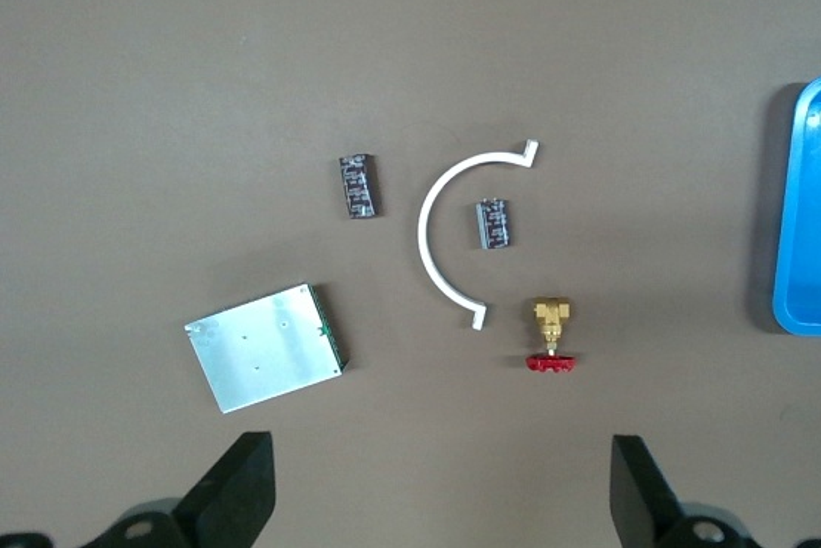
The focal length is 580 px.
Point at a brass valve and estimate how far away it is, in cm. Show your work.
Position in the image: (551, 310)
Edge pixels: (551, 298), (551, 354)
Size in pixels = 354 - 298 = 56 px
True size ≈ 5.7 cm
Depth = focal length · true size / size in pixels = 580 · 5.7 / 56 = 59.0 cm
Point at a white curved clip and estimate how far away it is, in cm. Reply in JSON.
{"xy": [494, 157], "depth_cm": 56.3}
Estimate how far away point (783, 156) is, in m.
0.596
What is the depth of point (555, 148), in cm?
58.8
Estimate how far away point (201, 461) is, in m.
0.621
